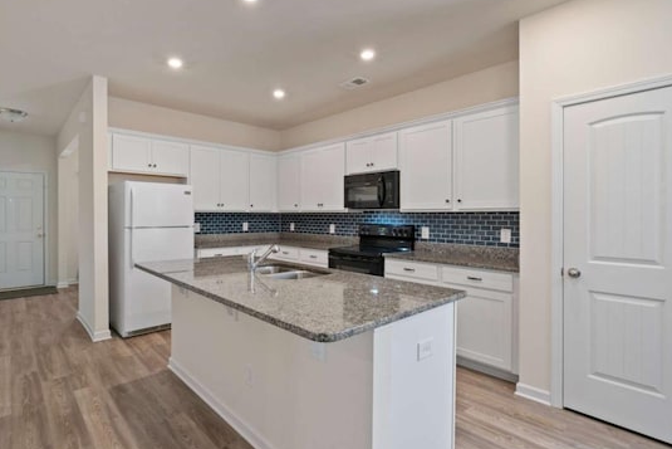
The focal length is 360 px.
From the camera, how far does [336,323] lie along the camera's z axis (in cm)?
129

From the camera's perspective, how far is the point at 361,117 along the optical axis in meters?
4.64

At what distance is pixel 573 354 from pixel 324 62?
2899 millimetres

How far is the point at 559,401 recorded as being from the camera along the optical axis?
2.50 meters

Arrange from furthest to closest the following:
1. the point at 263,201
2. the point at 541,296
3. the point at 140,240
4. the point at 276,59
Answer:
the point at 263,201, the point at 140,240, the point at 276,59, the point at 541,296

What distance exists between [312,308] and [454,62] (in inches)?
109

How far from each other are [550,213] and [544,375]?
3.56 feet

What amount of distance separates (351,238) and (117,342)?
2855 millimetres

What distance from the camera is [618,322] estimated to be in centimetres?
230

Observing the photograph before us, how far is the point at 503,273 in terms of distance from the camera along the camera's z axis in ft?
9.33

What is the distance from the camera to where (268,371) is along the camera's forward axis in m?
1.95

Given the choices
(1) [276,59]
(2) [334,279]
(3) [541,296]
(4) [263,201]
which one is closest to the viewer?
(2) [334,279]

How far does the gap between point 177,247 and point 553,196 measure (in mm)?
3576

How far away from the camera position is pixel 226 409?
7.44 feet

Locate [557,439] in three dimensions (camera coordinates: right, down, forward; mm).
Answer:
(1230, 1199, 2168)

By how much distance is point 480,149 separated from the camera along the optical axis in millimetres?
3212

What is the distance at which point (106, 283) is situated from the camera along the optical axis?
11.6 feet

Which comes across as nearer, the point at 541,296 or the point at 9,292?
the point at 541,296

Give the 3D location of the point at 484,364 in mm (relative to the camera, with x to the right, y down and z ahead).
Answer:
(1166, 1101, 3007)

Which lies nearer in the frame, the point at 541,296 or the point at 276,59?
the point at 541,296

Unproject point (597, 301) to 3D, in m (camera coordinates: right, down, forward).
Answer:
(1.60, 0.47, 2.36)

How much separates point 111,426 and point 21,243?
533 centimetres
